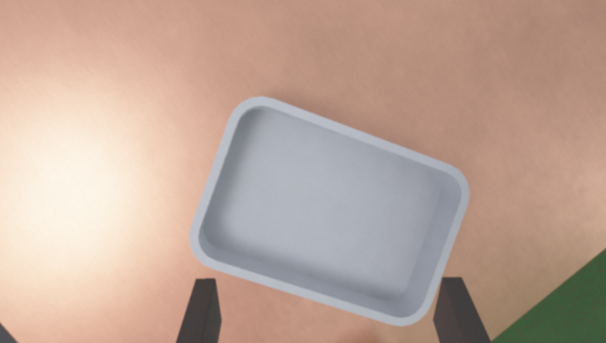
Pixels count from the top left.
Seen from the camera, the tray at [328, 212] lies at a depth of 41.3 centimetres.
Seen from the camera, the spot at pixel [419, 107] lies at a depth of 42.0 centimetres.
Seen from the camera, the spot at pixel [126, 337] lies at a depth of 40.2 centimetres.
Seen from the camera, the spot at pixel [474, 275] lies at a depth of 43.9 centimetres.
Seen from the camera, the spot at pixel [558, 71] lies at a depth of 43.5 centimetres.
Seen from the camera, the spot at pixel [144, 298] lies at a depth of 40.1 centimetres.
